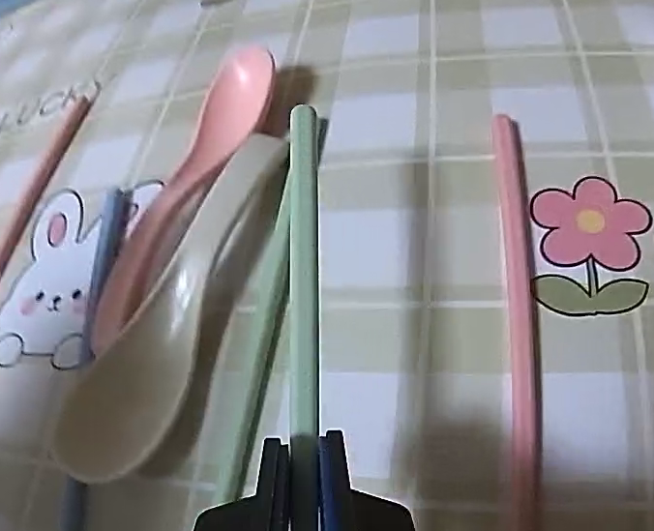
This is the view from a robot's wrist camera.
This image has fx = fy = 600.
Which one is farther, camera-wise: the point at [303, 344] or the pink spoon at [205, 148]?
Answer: Looks like the pink spoon at [205, 148].
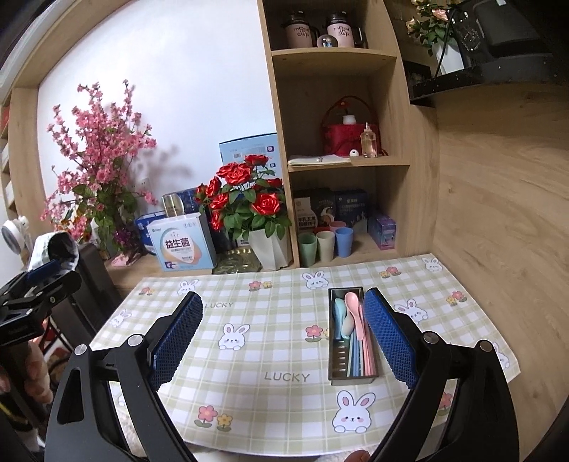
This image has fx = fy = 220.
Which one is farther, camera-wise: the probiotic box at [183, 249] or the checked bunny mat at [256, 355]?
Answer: Looks like the probiotic box.
